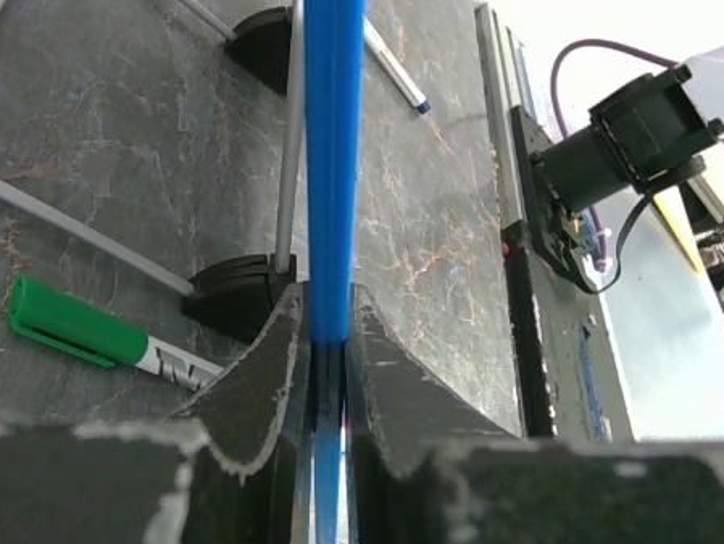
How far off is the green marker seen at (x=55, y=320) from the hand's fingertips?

Approximately 9.0 cm.

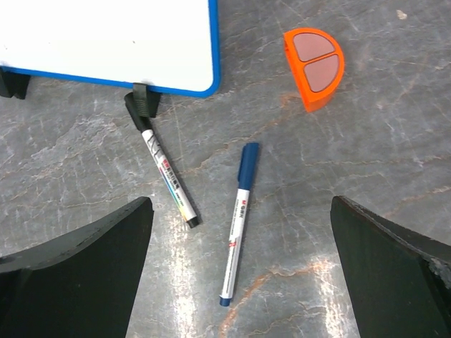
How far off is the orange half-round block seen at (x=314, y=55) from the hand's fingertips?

Approximately 15.6 cm.

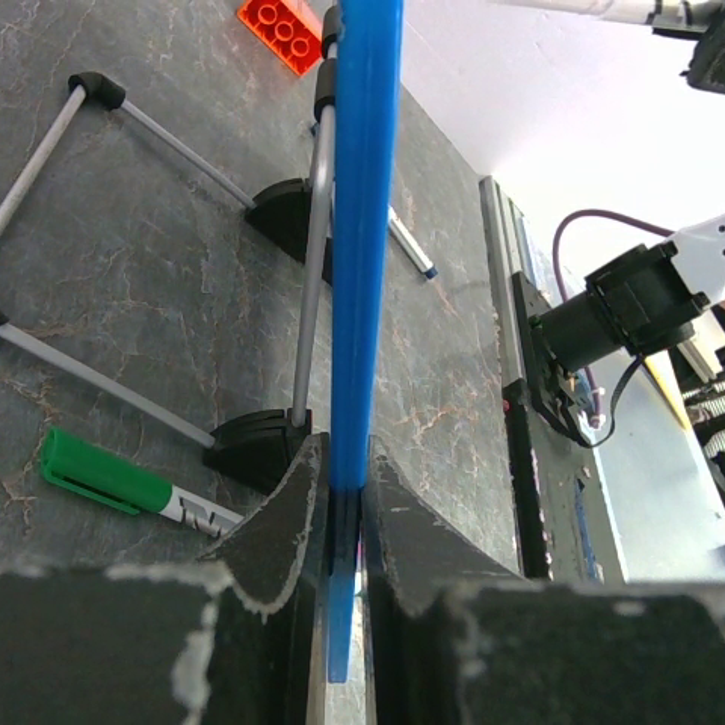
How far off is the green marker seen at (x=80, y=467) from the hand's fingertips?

Approximately 9.0 cm.

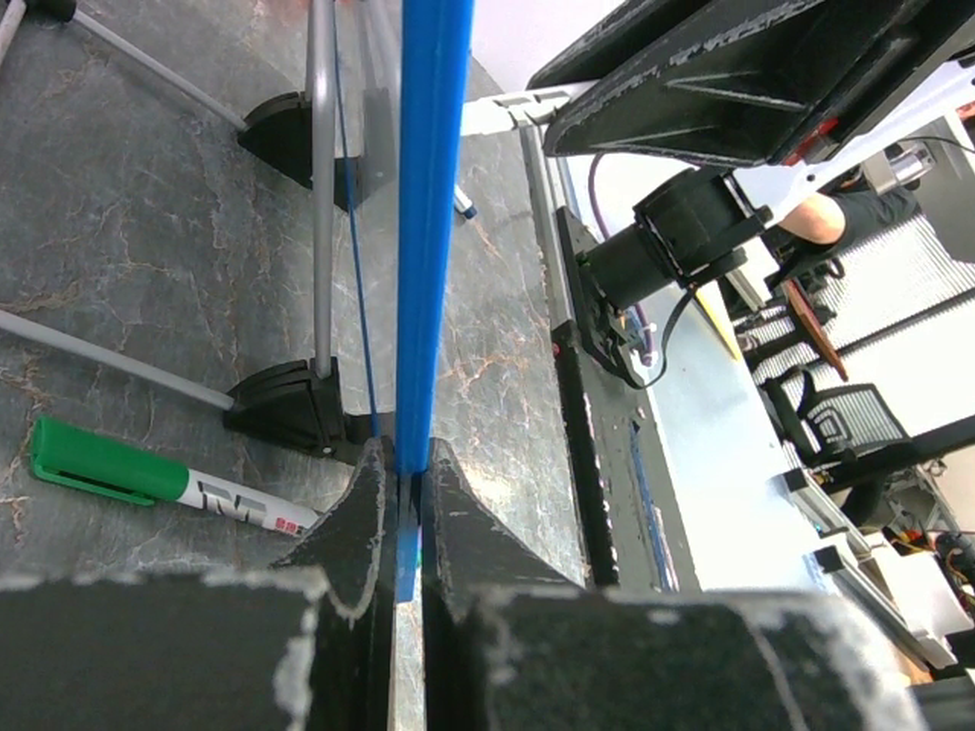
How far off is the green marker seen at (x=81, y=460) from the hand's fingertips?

Approximately 8.9 cm.

